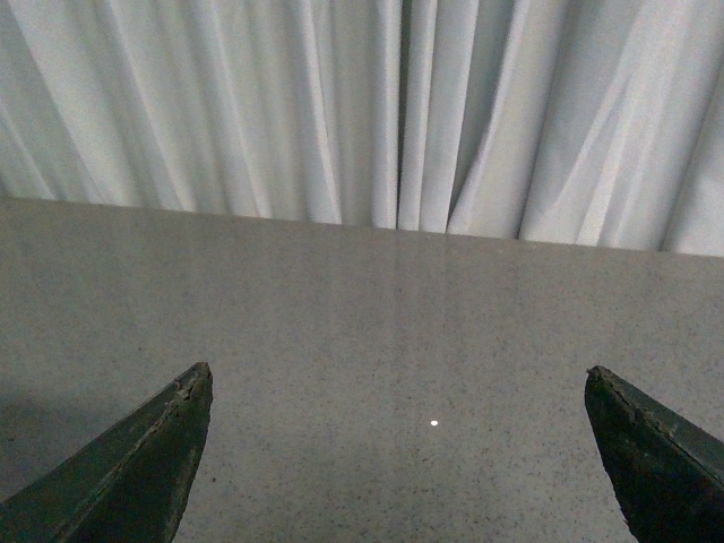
Guess how far the white curtain at [373, 112] is from the lens. In inches, please. Round it. Tell me briefly. 24 in.
From the camera's point of view, how much farther is the spot at pixel [401, 205] than the spot at pixel [703, 295]? In inches, please. Round it. Tell me briefly. 6 in behind.
Does the spot at pixel [549, 214] fall at a range of less than 40 in from the camera? Yes
Please tell me the depth of the spot at pixel [360, 155] as seen from the camera. In inches, please. Round it. Tell me briefly. 26 in or so.
Tell me how far into the scene the spot at pixel [501, 301] sits, measured from the camera. In inches, please. Round it. Tell me briefly. Roughly 21 in.
Depth reading at the spot at pixel [557, 139]? In inches, please. Round it. Tell me briefly. It's about 21 in away.
